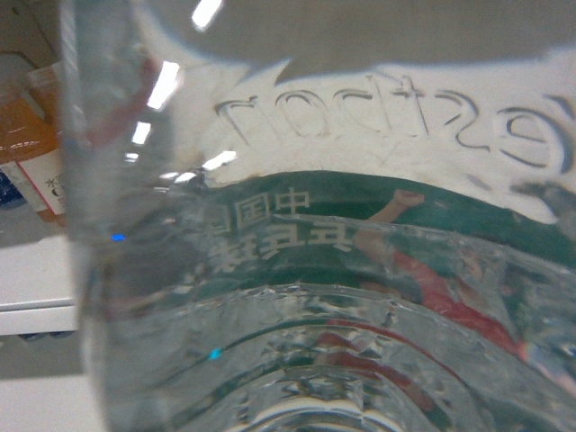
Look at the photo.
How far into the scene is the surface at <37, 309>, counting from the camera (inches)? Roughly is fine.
15
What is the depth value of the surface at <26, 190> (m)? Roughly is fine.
0.50
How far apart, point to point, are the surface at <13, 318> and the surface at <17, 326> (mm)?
10
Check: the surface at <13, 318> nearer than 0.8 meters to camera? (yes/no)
Yes
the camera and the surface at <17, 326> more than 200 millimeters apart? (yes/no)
Yes
